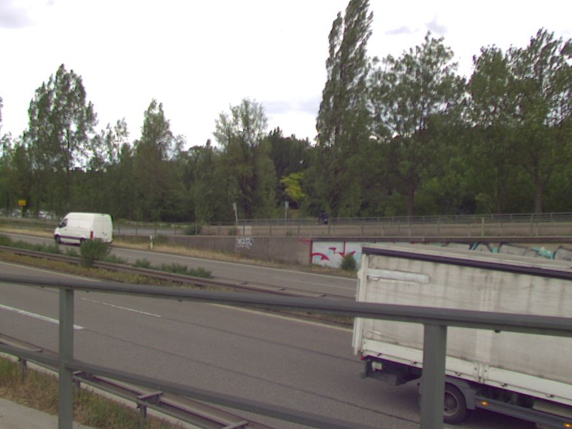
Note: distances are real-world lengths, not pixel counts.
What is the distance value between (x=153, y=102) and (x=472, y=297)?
70.8 metres

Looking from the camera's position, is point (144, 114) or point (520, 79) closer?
point (520, 79)

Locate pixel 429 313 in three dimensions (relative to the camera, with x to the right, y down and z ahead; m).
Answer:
(2.72, 1.83, 12.67)

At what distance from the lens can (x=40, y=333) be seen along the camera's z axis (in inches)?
748

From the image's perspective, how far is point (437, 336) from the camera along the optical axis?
41.2 feet

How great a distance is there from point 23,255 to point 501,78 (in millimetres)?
31906

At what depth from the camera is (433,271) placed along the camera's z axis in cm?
1268

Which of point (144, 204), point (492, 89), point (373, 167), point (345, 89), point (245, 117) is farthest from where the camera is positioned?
point (144, 204)

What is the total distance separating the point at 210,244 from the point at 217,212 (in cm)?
2216

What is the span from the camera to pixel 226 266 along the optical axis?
138 ft

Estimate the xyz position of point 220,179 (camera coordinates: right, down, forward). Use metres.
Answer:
(-6.65, -3.43, 66.82)

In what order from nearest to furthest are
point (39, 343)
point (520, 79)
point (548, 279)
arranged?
point (548, 279) → point (39, 343) → point (520, 79)

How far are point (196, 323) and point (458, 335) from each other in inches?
449

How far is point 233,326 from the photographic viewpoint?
2158 cm

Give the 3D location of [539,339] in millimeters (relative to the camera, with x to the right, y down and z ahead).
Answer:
(4303, 2081, 11411)

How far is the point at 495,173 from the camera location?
5020cm

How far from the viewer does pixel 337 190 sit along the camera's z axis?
2260 inches

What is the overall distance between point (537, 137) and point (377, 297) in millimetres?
26722

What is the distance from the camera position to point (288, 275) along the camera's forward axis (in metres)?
38.0

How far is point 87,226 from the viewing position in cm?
4958

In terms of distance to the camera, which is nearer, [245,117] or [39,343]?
[39,343]

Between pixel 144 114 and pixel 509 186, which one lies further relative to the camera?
pixel 144 114

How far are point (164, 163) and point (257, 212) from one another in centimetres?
1183
